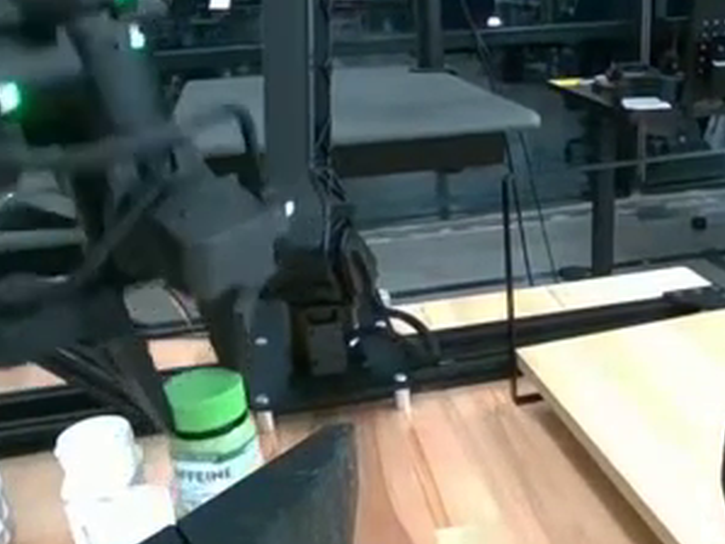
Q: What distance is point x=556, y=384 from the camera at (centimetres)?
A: 53.1 centimetres.
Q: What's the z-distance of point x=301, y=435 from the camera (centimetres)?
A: 59.4 centimetres.
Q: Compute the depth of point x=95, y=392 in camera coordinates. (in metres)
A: 0.609 metres from the camera.
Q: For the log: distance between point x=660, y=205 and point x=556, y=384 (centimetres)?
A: Close to 334.3 centimetres.
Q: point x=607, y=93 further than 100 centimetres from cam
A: yep
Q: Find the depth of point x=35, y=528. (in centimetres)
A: That's 52.6 centimetres.
